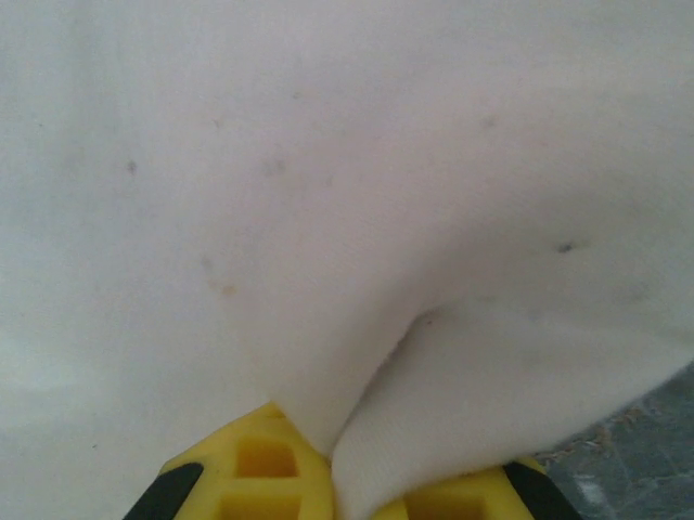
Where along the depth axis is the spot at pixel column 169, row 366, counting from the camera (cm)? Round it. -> 10
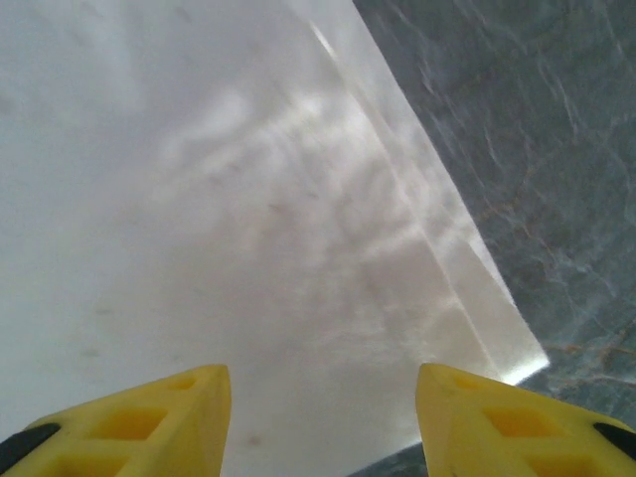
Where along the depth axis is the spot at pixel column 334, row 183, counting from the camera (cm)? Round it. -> 11
